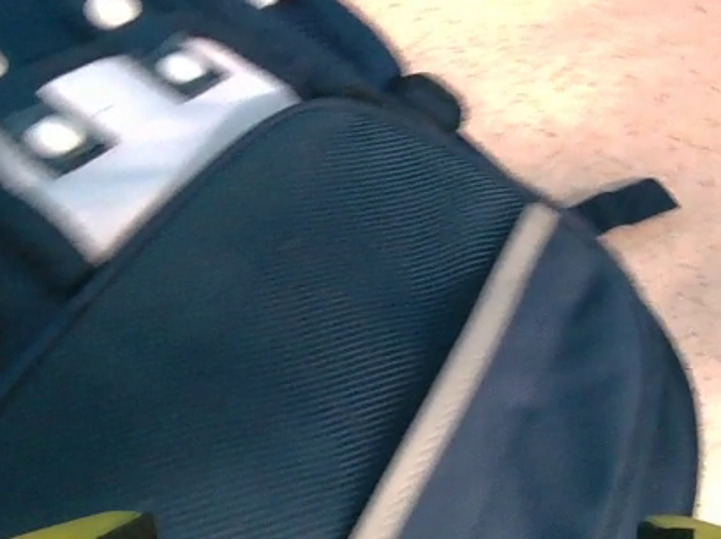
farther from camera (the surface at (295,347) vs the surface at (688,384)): the surface at (688,384)
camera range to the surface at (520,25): 43.7 centimetres
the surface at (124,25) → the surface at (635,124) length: 31.3 centimetres
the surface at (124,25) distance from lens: 26.0 centimetres
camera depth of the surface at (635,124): 43.1 centimetres
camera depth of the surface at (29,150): 21.4 centimetres
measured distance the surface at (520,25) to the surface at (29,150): 32.4 centimetres
